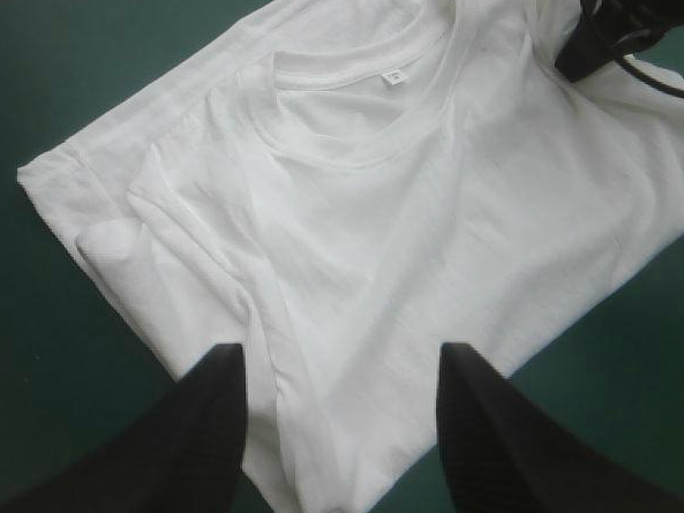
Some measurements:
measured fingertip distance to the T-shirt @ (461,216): 11 inches
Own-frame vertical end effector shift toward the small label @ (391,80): Up
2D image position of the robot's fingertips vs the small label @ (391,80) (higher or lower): Lower
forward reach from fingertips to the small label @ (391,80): 13 inches
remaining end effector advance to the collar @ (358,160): 11 inches
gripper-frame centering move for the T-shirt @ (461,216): 3 inches right, then 2 inches down
